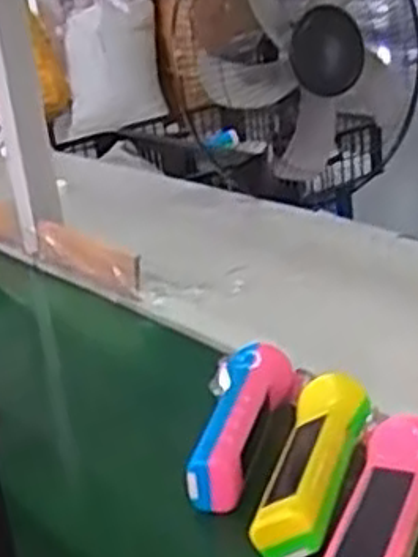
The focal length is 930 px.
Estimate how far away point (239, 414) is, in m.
0.652
